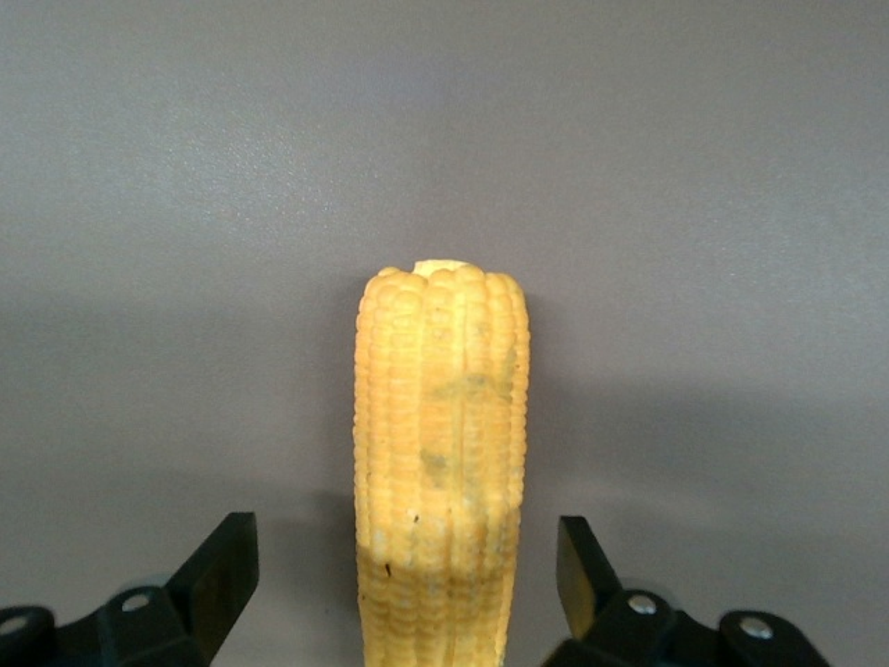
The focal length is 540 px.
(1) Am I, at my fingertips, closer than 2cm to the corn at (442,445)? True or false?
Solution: False.
